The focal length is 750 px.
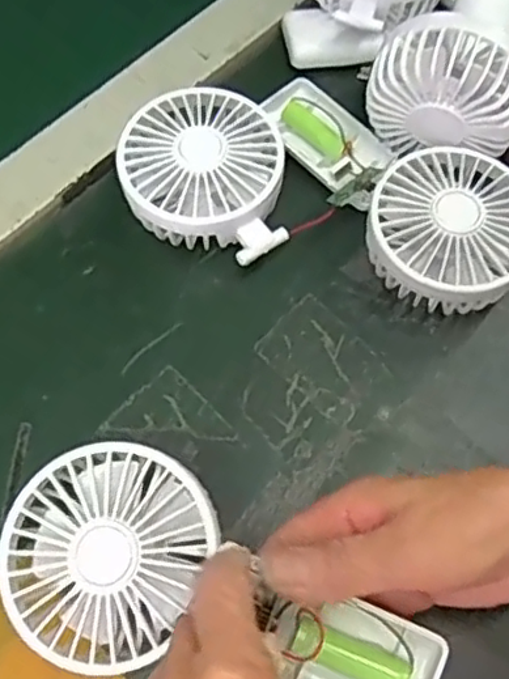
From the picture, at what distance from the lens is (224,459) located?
1.242ft

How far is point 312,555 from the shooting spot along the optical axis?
302 millimetres

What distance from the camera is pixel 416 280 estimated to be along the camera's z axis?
37.0 centimetres

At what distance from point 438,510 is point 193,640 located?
103mm

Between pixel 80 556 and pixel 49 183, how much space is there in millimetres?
214

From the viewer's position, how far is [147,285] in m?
0.411

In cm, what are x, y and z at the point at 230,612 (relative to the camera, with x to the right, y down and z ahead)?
(-0.7, 9.1, 26.1)

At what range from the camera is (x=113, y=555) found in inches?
12.31

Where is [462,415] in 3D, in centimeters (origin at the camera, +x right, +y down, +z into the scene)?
(10.9, 3.8, 38.9)

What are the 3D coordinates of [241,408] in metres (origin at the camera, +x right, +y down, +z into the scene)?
(-0.006, 0.034, 0.387)

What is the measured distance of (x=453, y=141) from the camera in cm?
40.1

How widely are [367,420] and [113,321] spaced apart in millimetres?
144

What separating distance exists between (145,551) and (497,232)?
0.744ft

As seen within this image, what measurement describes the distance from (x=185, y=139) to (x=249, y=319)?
102 mm

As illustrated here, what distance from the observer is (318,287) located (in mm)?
412

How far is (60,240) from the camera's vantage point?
0.423 meters

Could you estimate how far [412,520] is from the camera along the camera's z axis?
29.4 centimetres
